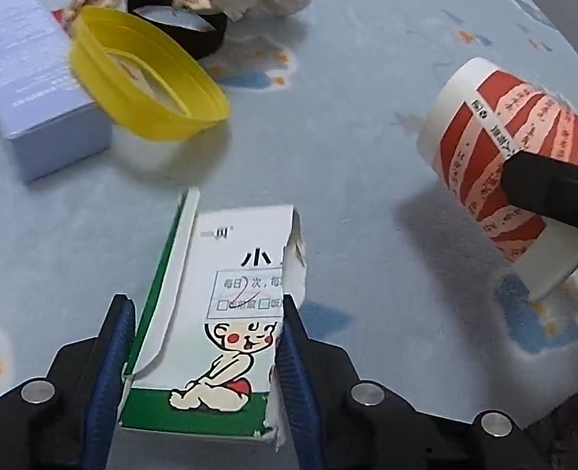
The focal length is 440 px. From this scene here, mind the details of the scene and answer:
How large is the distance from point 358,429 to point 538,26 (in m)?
0.545

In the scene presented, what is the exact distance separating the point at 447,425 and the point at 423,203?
15.2 cm

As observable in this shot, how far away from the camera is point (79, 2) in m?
0.176

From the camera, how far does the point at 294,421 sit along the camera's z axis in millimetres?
88

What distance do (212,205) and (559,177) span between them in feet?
0.435

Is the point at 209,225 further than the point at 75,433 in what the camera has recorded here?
Yes

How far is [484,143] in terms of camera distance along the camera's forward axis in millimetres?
144

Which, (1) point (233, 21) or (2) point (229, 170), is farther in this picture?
(1) point (233, 21)

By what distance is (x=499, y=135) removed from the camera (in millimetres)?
139

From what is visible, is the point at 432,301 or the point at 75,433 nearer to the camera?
the point at 75,433

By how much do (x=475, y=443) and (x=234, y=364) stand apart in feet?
0.199

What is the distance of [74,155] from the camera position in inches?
6.37

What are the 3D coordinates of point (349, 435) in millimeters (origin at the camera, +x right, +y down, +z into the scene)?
(12, 36, 74)

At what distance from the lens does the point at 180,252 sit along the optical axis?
0.125 meters

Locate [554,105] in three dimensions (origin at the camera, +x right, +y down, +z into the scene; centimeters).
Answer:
(9.9, -4.4, 13.4)

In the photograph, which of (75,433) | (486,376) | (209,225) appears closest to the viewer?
(75,433)

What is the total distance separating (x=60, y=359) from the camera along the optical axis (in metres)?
0.084

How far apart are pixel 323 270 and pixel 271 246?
5.8cm

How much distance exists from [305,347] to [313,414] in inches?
0.81

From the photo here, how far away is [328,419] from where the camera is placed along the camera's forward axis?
0.254ft

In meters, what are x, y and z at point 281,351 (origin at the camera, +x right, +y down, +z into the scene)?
(-0.001, 0.029, 0.107)

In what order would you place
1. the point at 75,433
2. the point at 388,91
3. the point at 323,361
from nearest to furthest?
the point at 75,433 < the point at 323,361 < the point at 388,91

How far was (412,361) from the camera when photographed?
0.571ft
